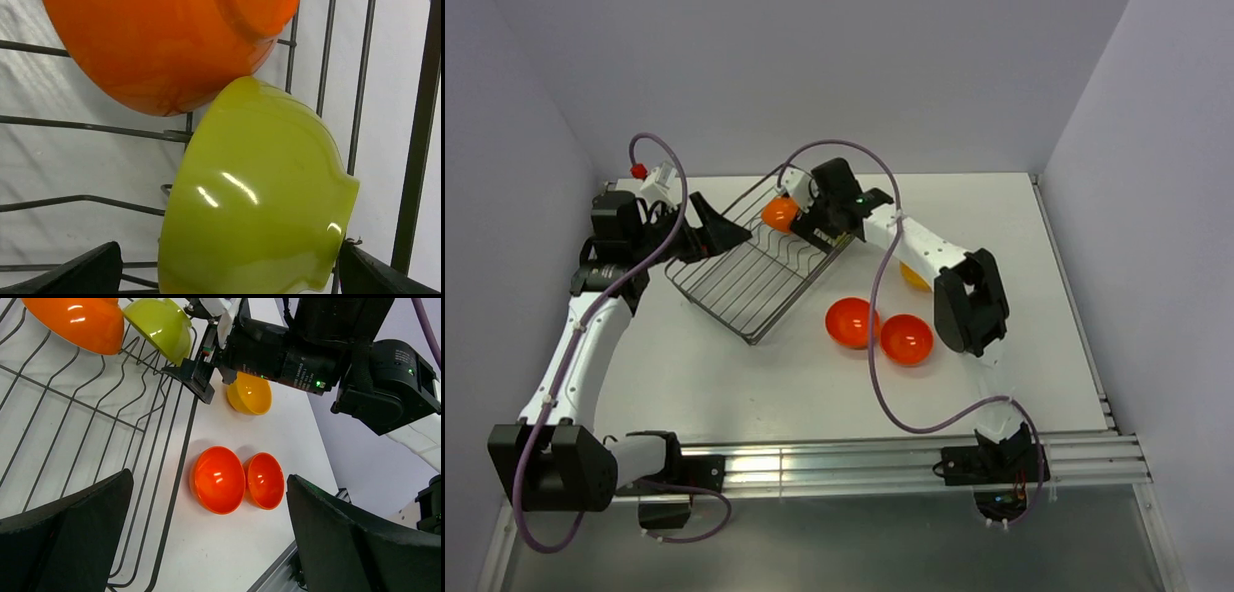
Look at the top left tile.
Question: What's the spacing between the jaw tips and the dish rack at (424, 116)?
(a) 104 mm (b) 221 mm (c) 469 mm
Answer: (a)

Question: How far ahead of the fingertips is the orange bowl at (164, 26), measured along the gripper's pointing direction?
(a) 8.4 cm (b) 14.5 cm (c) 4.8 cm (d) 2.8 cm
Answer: (c)

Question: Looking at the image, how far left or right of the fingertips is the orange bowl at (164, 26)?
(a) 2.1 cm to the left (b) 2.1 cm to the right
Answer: (a)

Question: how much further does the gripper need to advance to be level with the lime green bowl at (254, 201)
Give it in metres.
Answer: 0.005 m.

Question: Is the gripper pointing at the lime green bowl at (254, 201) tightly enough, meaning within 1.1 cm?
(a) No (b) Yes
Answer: (a)

